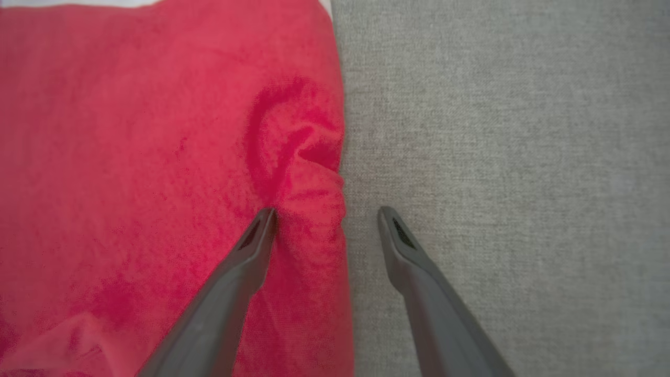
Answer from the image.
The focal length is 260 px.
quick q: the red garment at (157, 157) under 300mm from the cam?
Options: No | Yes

Yes

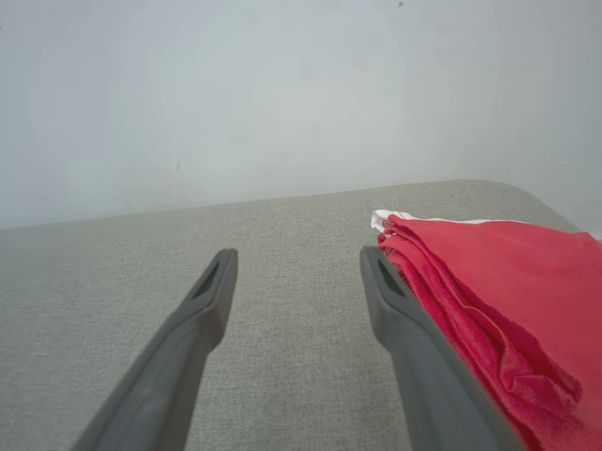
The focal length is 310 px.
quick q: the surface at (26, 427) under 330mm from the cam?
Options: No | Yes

Yes

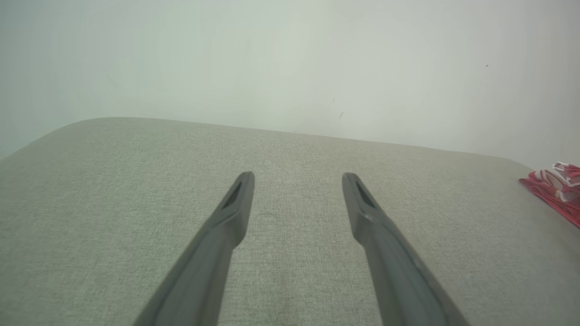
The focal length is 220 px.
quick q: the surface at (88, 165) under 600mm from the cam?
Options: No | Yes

Yes

